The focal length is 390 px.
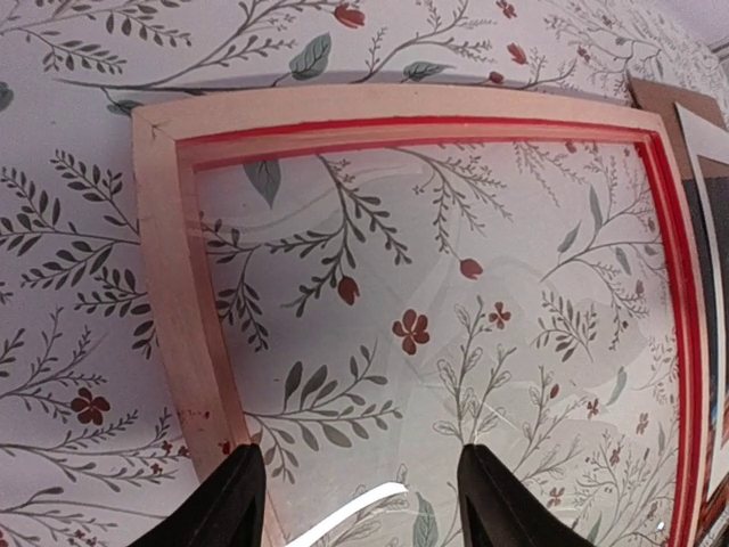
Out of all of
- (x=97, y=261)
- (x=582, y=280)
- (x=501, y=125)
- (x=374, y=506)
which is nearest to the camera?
(x=97, y=261)

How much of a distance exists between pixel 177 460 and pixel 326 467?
2.23 inches

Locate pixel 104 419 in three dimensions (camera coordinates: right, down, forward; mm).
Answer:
(-92, 54, 111)

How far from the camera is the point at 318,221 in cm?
14.6

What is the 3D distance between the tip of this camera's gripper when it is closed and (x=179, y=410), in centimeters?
5.7

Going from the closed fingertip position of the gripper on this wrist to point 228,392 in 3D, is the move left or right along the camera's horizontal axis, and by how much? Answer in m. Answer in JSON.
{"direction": "left", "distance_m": 0.045}

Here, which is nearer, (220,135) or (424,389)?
(220,135)

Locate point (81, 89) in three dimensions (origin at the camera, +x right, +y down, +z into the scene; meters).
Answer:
(-0.114, -0.073, 0.118)

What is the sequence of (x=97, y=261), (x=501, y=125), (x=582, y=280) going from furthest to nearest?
(x=582, y=280), (x=501, y=125), (x=97, y=261)

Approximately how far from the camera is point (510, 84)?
0.190 meters

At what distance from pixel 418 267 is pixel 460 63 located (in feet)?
0.371

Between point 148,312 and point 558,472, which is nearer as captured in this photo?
point 148,312

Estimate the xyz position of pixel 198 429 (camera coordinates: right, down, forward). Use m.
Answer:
(-0.050, 0.049, 0.105)

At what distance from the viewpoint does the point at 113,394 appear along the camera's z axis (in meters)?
0.114

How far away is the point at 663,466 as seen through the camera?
0.213 meters

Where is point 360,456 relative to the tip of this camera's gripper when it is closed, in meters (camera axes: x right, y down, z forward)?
(0.000, 0.022, 0.047)

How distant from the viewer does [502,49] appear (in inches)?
7.59

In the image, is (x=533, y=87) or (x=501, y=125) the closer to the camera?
(x=501, y=125)

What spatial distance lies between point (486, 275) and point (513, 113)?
0.076m

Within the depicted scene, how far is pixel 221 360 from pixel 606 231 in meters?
0.219

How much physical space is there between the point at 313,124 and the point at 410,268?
0.222 feet

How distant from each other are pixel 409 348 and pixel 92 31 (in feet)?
0.644

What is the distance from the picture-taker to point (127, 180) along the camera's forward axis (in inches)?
4.85

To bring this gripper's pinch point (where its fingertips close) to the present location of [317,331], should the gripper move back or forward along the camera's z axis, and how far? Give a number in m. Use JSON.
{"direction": "forward", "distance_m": 0.047}

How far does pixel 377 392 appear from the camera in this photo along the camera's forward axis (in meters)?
0.146

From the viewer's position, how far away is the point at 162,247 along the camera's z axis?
0.108 m

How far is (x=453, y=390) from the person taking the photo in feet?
0.515
